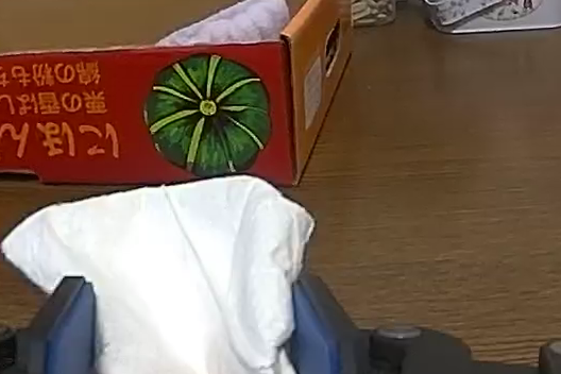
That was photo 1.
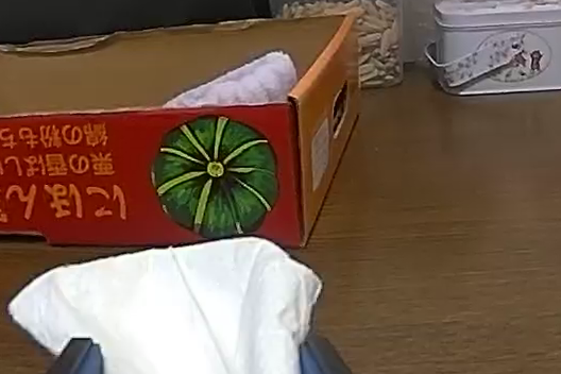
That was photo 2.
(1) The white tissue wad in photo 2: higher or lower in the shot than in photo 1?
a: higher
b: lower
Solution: b
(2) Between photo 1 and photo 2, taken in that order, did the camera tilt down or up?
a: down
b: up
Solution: b
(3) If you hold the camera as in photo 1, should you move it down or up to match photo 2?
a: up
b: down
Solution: a
